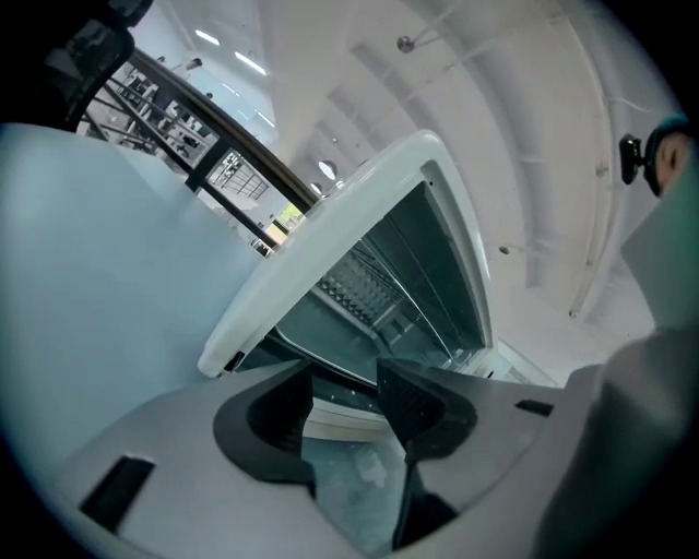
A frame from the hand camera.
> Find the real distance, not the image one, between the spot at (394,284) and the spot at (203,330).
Approximately 409 millimetres.
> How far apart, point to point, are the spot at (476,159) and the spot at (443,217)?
Approximately 3460 millimetres.
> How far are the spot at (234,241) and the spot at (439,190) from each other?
Approximately 454 millimetres.
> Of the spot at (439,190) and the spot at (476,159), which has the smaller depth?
The spot at (439,190).
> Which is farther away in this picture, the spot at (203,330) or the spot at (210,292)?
The spot at (210,292).
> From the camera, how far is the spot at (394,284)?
Approximately 434 millimetres.
